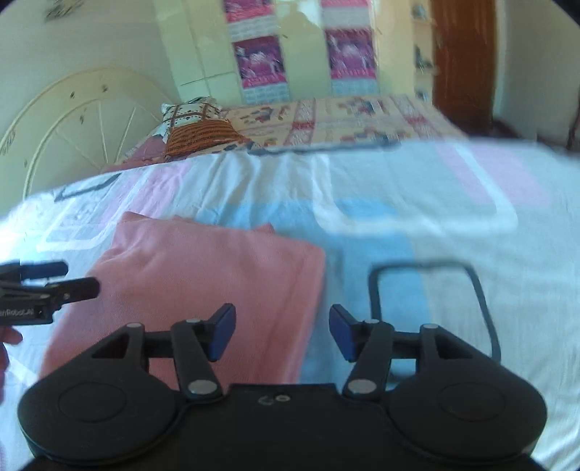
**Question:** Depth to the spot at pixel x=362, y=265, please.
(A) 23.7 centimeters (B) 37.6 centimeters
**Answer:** (A) 23.7 centimeters

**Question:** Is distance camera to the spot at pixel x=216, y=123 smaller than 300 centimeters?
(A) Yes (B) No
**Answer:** (A) Yes

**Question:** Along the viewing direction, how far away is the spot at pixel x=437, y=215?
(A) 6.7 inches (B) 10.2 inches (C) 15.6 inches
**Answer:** (B) 10.2 inches

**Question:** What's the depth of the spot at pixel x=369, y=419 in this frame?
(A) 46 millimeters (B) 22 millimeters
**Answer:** (A) 46 millimeters

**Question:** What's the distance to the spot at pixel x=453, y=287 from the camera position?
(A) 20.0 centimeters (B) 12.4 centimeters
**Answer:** (A) 20.0 centimeters

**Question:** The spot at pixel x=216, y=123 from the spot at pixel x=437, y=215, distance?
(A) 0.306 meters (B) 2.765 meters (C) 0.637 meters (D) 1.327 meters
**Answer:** (D) 1.327 meters

